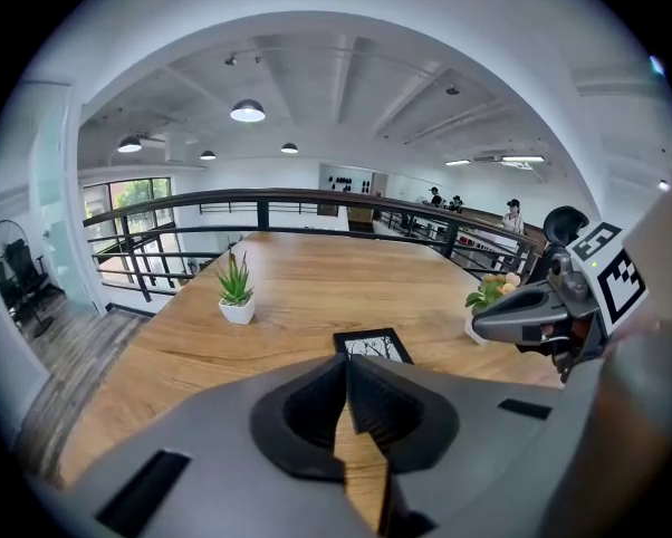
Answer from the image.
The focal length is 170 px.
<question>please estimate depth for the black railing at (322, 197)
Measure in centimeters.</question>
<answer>87.6</answer>
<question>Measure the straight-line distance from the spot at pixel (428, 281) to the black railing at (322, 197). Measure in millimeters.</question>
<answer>686</answer>
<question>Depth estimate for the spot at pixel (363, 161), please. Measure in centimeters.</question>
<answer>500.3</answer>
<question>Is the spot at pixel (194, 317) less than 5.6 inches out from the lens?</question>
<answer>nope</answer>
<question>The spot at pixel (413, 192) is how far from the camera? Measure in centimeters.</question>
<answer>531.6</answer>
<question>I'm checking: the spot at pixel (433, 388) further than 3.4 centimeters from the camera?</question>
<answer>yep</answer>
